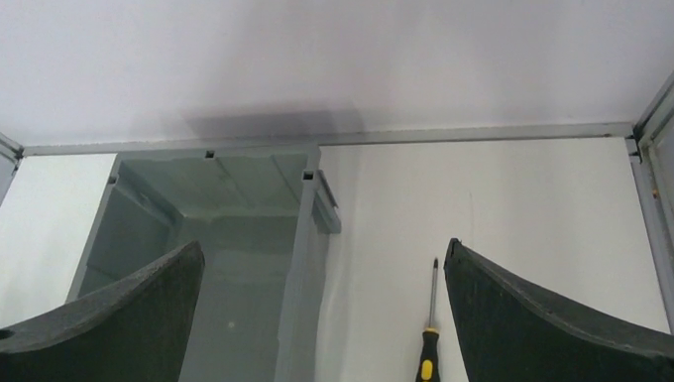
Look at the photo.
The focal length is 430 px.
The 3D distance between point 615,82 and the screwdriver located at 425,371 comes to 0.454m.
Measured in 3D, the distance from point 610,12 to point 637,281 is 0.326m.
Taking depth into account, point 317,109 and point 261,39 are 0.154m apart.
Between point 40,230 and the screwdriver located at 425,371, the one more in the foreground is the screwdriver located at 425,371.
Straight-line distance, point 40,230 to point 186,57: 0.447m.
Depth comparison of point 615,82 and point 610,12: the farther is point 615,82.
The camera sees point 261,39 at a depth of 0.567m.
